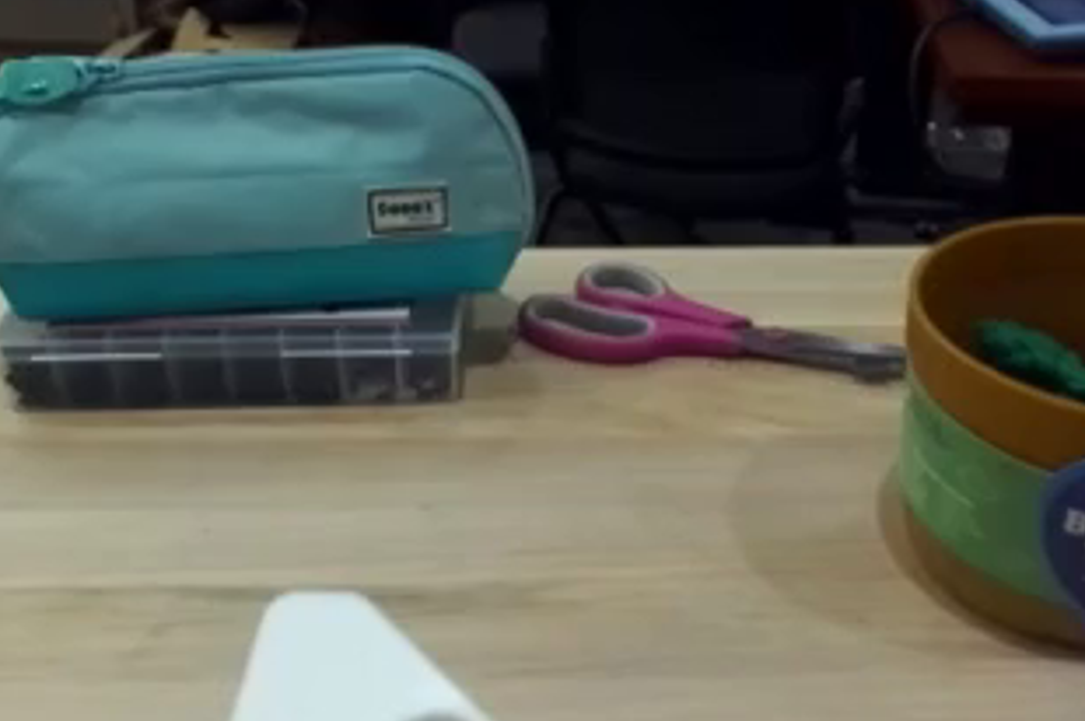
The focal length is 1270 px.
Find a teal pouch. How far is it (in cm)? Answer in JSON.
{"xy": [190, 183], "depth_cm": 52.2}
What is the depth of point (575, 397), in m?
0.559
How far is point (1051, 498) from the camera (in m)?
0.383
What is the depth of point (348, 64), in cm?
53.1
